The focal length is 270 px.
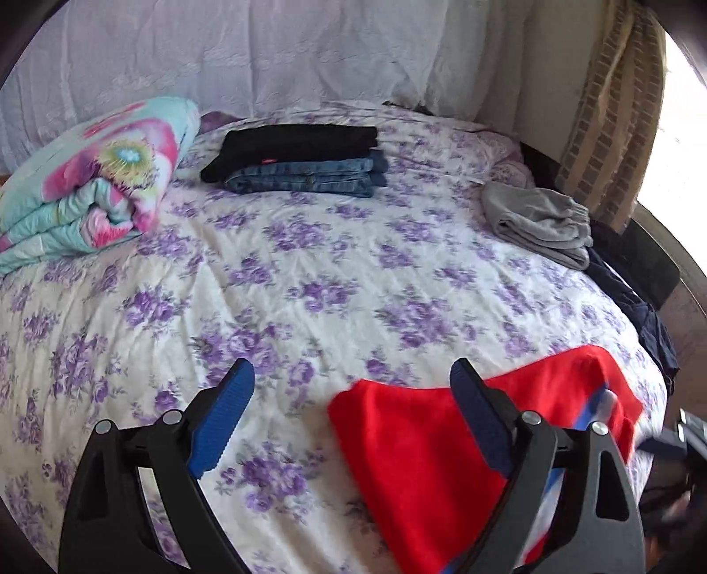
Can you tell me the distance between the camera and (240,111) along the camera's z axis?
20.47 inches

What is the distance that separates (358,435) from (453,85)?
34.64 inches

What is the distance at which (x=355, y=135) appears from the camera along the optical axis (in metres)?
0.402

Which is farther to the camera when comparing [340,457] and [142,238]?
[142,238]

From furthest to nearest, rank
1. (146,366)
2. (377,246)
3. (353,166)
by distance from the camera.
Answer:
(353,166) → (377,246) → (146,366)

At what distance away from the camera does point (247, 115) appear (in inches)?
20.92

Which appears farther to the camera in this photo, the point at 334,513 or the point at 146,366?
the point at 146,366

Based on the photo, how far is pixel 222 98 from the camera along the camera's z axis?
47.7 cm

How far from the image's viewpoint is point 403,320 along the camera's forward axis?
0.248m

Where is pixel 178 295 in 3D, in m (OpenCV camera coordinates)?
(-0.153, 0.005, 0.206)

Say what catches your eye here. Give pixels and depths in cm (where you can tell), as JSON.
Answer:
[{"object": "floral bedsheet", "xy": [309, 274], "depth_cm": 26.9}, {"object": "rolled colorful blanket", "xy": [92, 176]}, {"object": "gray garment", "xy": [538, 220], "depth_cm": 43.0}]

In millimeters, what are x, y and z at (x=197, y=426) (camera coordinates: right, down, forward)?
(-46, 41, 65)

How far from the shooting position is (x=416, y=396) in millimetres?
161

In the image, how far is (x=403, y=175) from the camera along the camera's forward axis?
529 mm

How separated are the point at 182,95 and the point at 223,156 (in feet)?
0.994

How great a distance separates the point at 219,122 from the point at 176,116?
19.6 cm

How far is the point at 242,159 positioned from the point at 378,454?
40.8cm

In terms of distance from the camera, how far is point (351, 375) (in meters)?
0.198
